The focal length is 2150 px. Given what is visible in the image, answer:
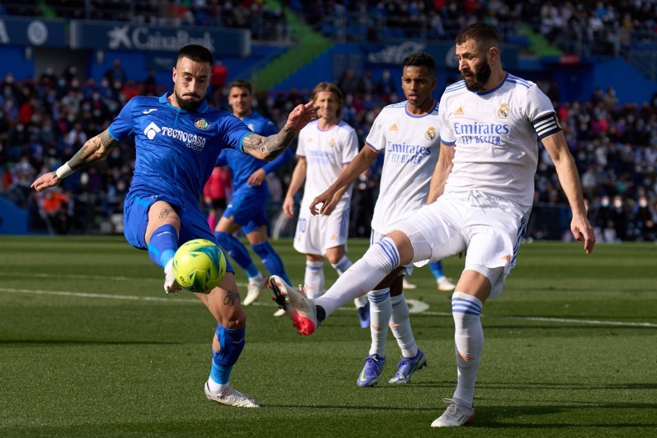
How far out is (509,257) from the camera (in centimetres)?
1197

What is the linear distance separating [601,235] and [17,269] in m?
37.6

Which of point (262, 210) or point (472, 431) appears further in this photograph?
point (262, 210)

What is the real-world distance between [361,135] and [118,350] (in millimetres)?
51628

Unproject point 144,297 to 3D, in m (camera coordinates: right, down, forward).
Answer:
(-2.29, 0.97, 26.78)

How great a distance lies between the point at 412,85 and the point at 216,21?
6445 centimetres

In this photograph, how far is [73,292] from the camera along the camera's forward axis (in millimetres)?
27547

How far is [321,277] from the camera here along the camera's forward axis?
23.1 m

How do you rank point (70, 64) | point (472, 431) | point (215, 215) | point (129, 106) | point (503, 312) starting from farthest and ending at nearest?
point (70, 64)
point (215, 215)
point (503, 312)
point (129, 106)
point (472, 431)

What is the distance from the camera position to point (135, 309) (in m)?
23.6

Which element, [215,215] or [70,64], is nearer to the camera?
[215,215]

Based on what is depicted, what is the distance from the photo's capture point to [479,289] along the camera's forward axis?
11.9 metres

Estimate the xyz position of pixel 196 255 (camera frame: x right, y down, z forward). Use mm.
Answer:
(-703, 192, 11375)

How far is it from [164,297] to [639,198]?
4596 cm

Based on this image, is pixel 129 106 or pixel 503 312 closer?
pixel 129 106

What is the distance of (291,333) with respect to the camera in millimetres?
19875

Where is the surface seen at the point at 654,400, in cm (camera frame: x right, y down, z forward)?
(202, 112, 1330)

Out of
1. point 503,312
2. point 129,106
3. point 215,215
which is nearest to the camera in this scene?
point 129,106

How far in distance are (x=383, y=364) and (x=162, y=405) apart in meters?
2.89

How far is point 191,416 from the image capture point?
39.1 ft

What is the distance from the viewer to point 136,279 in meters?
32.2

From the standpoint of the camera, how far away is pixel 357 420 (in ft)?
39.0

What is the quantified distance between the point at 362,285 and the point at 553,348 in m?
6.83
